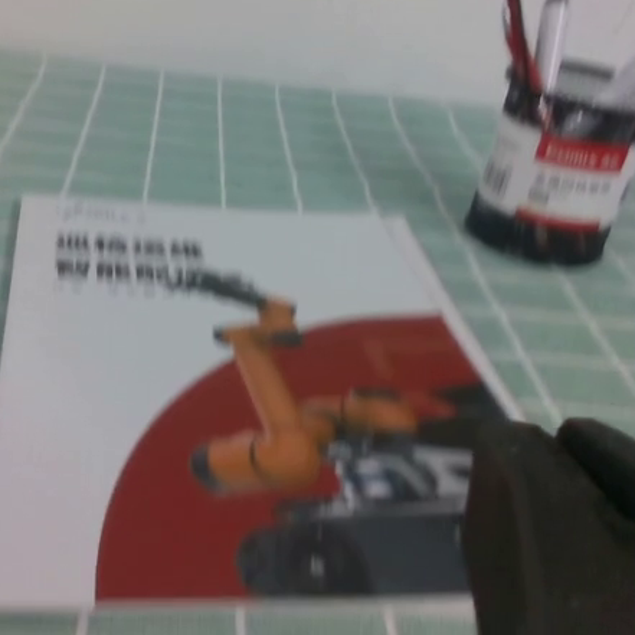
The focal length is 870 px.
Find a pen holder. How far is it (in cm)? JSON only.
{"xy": [566, 159], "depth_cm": 47.3}
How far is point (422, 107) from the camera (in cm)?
73.4
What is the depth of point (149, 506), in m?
0.31
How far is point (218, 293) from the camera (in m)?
0.44
